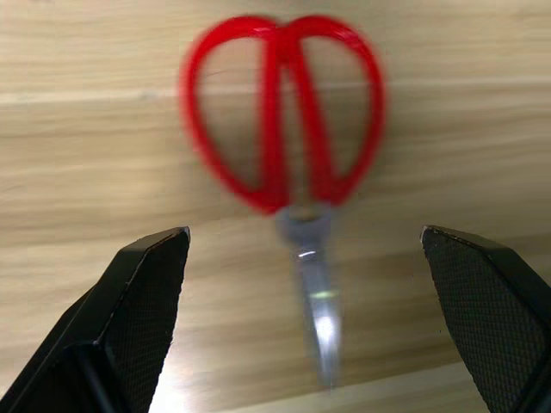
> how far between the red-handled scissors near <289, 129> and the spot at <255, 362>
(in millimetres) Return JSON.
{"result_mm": 103}
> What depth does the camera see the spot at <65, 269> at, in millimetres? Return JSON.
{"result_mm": 134}
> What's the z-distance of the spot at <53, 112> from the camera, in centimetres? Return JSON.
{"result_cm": 13.6}
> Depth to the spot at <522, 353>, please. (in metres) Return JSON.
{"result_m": 0.062}
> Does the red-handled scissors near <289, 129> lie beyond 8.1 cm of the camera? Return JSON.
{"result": true}
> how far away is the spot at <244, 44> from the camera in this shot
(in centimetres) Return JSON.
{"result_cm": 15.1}
